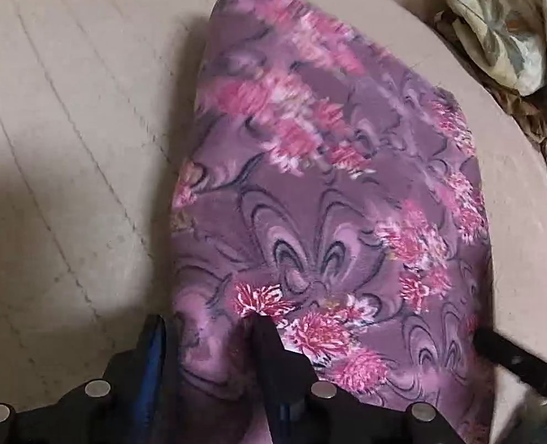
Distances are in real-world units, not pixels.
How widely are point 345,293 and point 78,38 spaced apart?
0.214 metres

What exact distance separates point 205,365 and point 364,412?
0.051 metres

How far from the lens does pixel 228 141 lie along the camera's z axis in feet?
0.430

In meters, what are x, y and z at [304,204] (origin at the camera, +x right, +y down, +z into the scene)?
(0.013, -0.007, 0.137)

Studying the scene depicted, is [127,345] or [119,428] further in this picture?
[127,345]

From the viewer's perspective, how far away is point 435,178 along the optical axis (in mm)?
197

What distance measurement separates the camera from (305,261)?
5.12 inches

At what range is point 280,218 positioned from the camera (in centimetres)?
13.0

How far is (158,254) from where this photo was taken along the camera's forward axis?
0.144 meters

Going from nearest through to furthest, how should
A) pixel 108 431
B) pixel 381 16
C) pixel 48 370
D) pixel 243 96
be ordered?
pixel 108 431
pixel 48 370
pixel 243 96
pixel 381 16

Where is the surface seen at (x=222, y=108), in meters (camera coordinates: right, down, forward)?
(-0.020, -0.048, 0.135)

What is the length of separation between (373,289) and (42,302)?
0.468 feet

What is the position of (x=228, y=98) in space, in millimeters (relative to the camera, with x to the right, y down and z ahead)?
(-18, -53, 137)

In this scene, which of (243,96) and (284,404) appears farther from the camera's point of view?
(243,96)

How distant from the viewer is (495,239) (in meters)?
0.287

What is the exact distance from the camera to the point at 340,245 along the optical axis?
140 mm

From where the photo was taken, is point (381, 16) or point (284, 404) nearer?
point (284, 404)

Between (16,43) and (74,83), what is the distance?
6.1 centimetres

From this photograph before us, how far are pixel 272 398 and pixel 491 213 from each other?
32.6 centimetres

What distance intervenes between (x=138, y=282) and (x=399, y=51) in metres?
0.373

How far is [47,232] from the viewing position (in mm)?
124

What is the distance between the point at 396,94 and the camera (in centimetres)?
20.8

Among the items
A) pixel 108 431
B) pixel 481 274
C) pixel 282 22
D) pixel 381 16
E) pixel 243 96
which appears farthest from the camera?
pixel 381 16
